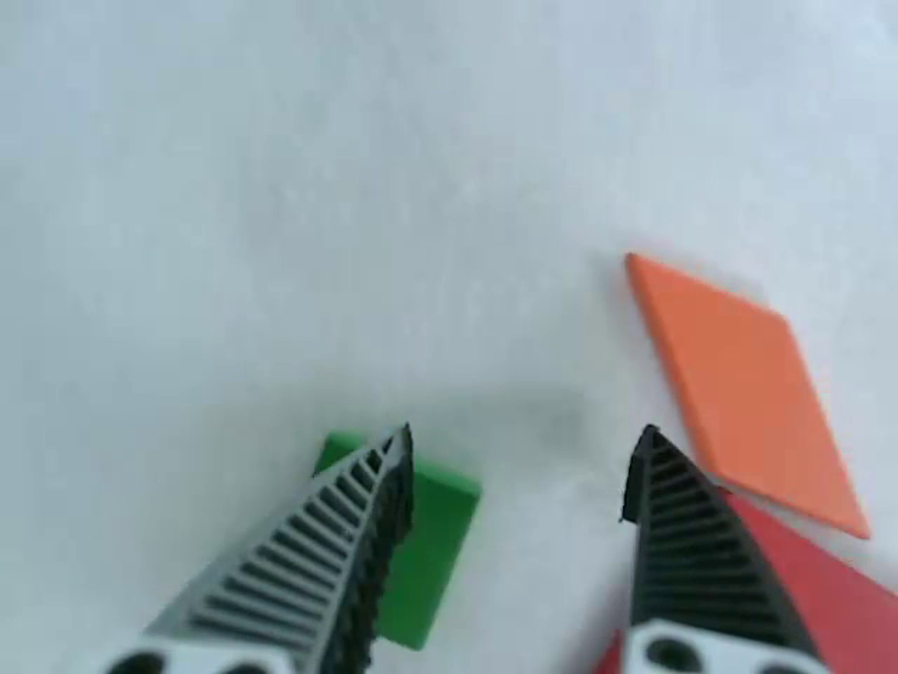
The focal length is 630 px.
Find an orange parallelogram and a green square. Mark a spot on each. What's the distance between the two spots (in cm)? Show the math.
Orange parallelogram: pixel (735, 402), depth ≈ 13.1 cm
Green square: pixel (428, 541), depth ≈ 13.5 cm
Difference in the image plane ≈ 7.0 cm
Depth difference = 13.5 - 13.1 = 0.4 cm
Straight-line distance = √(difference in the image plane² + depth difference²) = √(7.0² + 0.4²) = 7.0 cm
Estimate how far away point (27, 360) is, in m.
0.148
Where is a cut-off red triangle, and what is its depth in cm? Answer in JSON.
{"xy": [842, 589], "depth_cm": 12.7}
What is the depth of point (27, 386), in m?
0.147
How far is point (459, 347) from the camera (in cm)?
14.2
